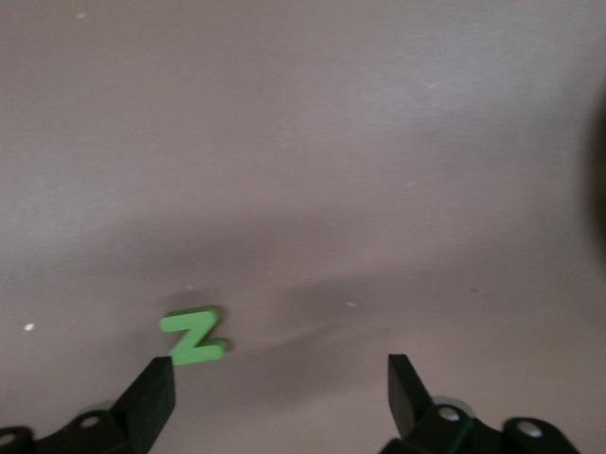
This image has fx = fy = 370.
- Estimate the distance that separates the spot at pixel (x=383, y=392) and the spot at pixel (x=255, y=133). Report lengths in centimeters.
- ~16.9 cm
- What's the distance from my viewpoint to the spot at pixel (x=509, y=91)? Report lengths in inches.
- ~7.6 in
